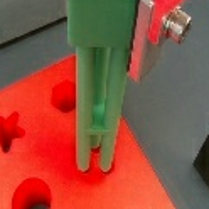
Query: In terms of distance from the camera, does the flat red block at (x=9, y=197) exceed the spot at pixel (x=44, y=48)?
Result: No.
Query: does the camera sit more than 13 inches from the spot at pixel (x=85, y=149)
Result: No.
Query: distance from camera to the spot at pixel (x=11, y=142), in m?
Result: 0.298 metres.
